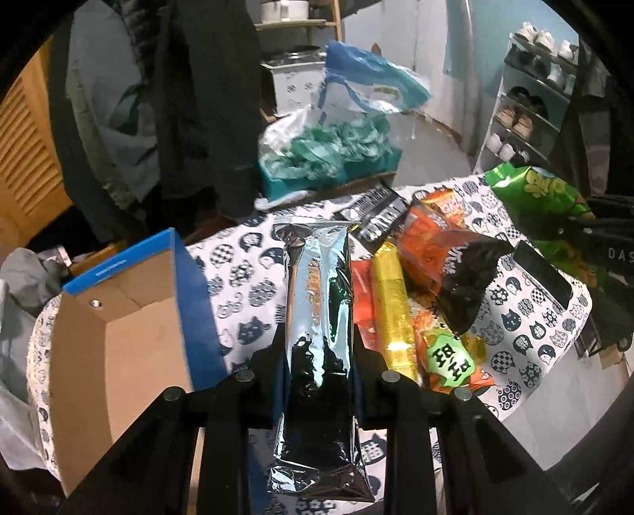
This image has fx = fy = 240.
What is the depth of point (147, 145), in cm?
40.5
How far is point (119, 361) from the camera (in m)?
0.26
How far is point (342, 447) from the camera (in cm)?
7.1
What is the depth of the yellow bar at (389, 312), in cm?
25.9
